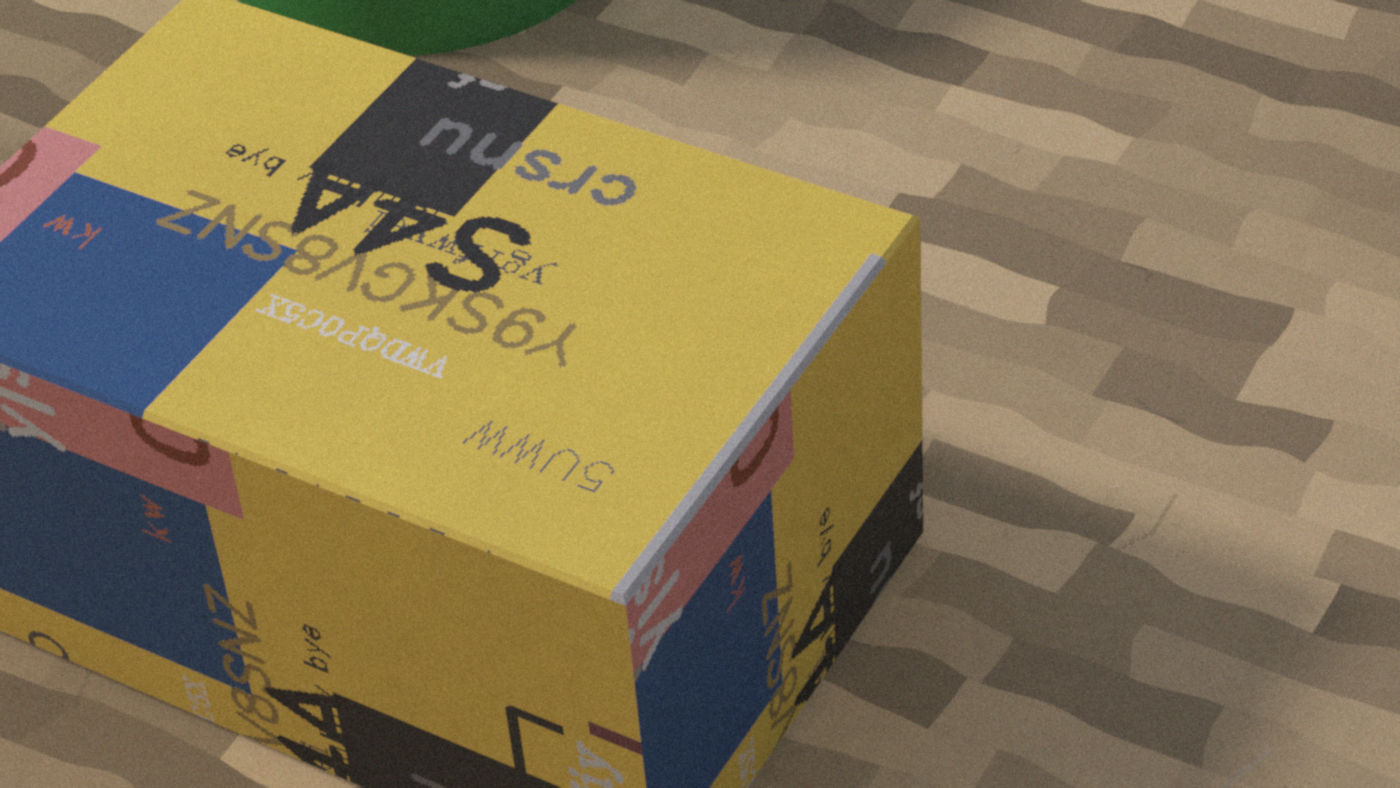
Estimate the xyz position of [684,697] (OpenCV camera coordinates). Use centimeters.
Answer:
(-0.2, 4.0, 39.7)

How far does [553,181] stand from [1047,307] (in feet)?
0.35

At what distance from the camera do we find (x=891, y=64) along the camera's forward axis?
0.55 metres

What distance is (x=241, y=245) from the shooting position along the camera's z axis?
0.42 m

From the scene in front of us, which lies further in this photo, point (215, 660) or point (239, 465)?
point (215, 660)

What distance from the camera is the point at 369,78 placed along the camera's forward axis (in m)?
0.45

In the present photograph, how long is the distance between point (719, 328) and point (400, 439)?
4.5 cm

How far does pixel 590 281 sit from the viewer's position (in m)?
0.41

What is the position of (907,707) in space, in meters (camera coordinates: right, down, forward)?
(0.030, 0.045, 0.440)

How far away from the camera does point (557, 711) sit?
1.294 ft

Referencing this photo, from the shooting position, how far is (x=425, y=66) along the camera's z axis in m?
0.45

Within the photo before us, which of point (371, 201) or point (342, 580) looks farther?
point (371, 201)

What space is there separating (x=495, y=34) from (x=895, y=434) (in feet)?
0.51

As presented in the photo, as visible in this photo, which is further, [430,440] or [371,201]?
[371,201]

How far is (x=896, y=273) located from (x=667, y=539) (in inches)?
2.43

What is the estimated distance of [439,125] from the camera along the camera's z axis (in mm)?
439

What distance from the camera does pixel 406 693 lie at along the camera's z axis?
16.17 inches

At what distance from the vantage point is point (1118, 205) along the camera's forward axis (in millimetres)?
517

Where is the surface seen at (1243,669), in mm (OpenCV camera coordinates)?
(79, 40, 441)

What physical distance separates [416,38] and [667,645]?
0.20m

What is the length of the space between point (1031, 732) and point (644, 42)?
0.18 metres
